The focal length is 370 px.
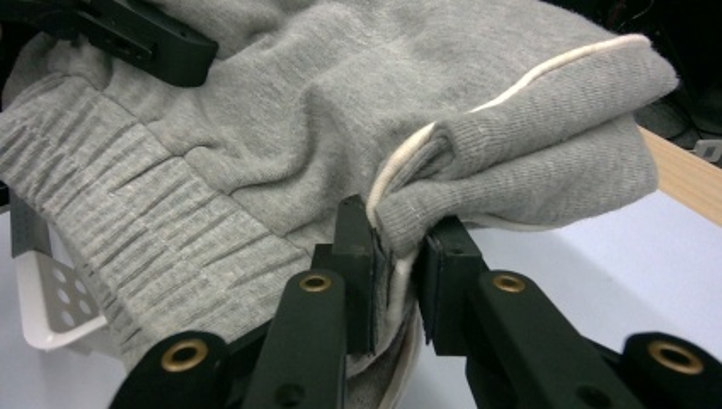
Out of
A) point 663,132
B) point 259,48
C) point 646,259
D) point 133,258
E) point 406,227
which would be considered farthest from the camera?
point 663,132

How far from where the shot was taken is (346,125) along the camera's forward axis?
0.099 meters

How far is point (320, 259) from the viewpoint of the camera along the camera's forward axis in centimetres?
7.9

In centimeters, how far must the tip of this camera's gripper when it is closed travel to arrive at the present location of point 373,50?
5.6

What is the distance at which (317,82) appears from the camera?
115mm

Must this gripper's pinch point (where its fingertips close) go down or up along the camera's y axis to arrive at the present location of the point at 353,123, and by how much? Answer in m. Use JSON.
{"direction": "up", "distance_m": 0.028}

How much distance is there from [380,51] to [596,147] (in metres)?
0.067

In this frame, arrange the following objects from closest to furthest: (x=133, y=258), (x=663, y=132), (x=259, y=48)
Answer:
(x=133, y=258), (x=259, y=48), (x=663, y=132)

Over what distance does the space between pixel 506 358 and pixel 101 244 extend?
0.350ft

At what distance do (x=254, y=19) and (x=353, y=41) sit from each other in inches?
2.25

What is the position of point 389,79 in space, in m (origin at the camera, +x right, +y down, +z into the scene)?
(0.008, -0.035, 0.104)

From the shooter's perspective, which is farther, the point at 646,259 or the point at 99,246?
the point at 646,259

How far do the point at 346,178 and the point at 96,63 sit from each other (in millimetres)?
135

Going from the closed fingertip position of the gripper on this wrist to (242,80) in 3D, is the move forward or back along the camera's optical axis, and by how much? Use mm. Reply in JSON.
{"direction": "forward", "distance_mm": 32}

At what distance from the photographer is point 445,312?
0.251 feet

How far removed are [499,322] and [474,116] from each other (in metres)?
0.042

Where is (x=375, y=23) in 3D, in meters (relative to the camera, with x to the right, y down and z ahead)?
(0.005, -0.063, 0.129)

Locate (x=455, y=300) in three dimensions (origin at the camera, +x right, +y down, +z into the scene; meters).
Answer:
(0.019, 0.020, 0.076)

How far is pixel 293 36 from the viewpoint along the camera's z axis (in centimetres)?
13.7

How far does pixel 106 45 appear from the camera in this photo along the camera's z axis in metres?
0.154

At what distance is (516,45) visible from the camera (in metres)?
0.092

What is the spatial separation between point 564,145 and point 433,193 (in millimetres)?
35

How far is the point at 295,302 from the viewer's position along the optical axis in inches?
2.50

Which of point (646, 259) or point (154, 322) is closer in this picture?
point (154, 322)

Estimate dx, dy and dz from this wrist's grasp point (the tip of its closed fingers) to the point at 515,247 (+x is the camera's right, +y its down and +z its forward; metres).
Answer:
(0.109, 0.027, 0.168)

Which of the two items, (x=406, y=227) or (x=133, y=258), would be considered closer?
(x=406, y=227)

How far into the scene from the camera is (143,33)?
15.2 centimetres
